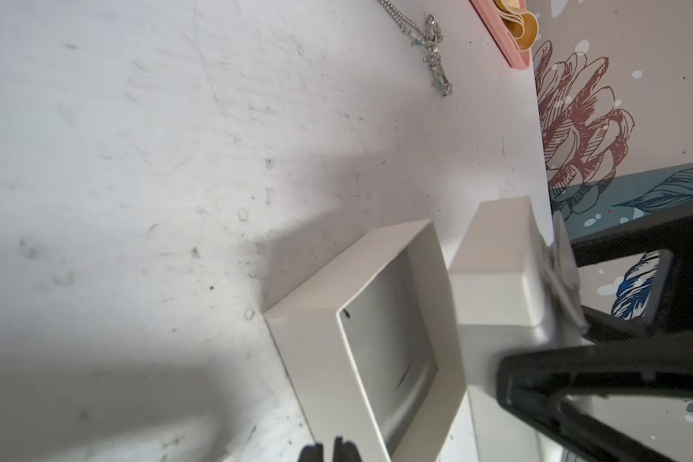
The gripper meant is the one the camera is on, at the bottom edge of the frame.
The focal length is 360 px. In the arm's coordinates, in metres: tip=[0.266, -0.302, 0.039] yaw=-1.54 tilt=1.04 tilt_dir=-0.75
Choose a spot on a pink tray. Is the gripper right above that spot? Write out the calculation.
Pink tray: pixel (519, 58)
Spot straight below the gripper: (263, 439)
Error right in the picture ≈ 0.320 m
Error up in the picture ≈ 0.300 m
Picture right, in the arm's axes = (cos(yaw), sin(yaw)) = (cos(-1.54), sin(-1.54)) = (0.031, -1.000)
Picture up, in the arm's axes = (-sin(yaw), cos(yaw)) = (1.000, 0.031)
Move = error right × picture right + error up × picture up = 0.320 × (0.031, -1.000) + 0.300 × (1.000, 0.031) = (0.310, -0.311) m
Goal = tip + move = (0.266, -0.302) + (0.310, -0.311) = (0.576, -0.613) m
Length of the move = √(0.310² + (-0.311)²) = 0.439 m
Lined up (within 0.02 m)? 0.439 ≥ 0.02, so no
